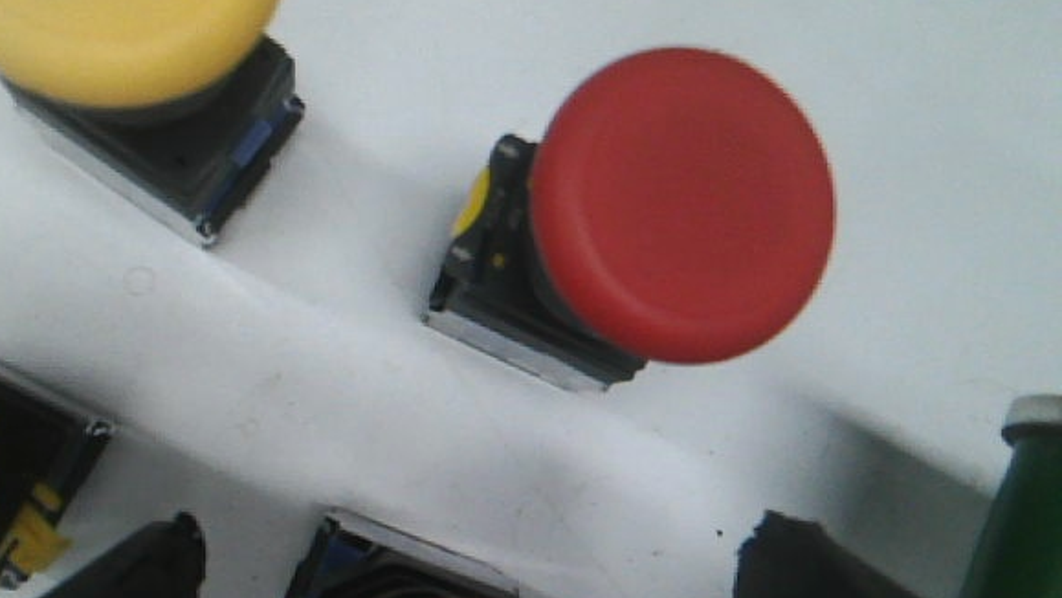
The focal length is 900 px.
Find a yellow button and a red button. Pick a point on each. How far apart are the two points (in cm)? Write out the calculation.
Yellow button: at (85, 39), depth: about 9.3 cm
Red button: at (685, 186), depth: about 10.7 cm
Gap across the image: about 6.6 cm
Depth gap = 10.7 - 9.3 = 1.4 cm
Distance = sqrt(gap across the image^2 + depth gap^2) = sqrt(6.6^2 + 1.4^2) = 6.7 cm
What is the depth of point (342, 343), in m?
0.17
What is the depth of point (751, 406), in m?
0.19
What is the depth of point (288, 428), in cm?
16.8
